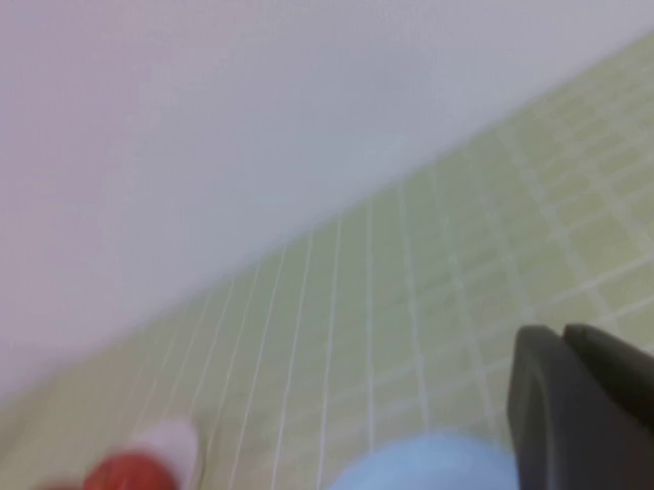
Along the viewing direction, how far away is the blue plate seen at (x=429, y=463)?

Roughly 44.9cm from the viewpoint.

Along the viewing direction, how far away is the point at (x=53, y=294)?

Roughly 97.3cm from the viewpoint.

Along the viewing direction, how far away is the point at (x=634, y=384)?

Roughly 9.2cm from the viewpoint.

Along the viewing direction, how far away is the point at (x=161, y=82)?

Roughly 75.8cm from the viewpoint.

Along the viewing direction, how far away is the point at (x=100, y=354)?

Roughly 104.2cm from the viewpoint.

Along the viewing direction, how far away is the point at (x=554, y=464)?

Roughly 7.3cm from the viewpoint.

